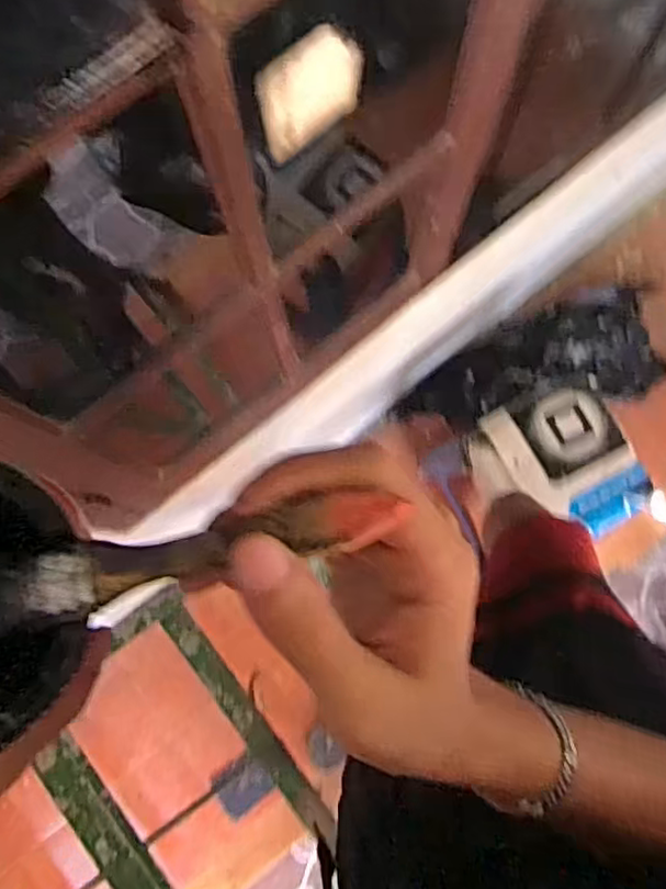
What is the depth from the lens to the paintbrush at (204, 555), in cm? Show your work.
Edge pixels: (18, 597), (402, 499)
Physical size across the line of sight ~ 11.5 cm
Apparent size = sqrt((402 - 18)**2 + (597 - 499)**2) = 396 px
Focal length ~ 710 px
Depth = focal length * physical size / apparent size = 710 * 11.5 / 396 = 20.6 cm
